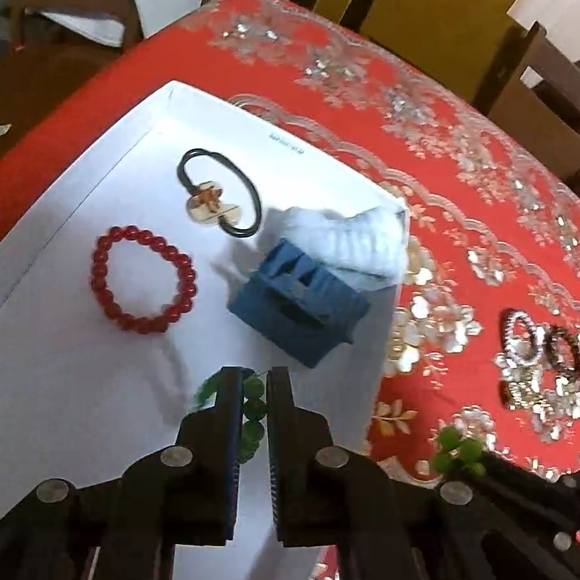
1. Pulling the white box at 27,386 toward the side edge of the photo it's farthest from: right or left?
right
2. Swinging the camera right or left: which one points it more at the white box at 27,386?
left
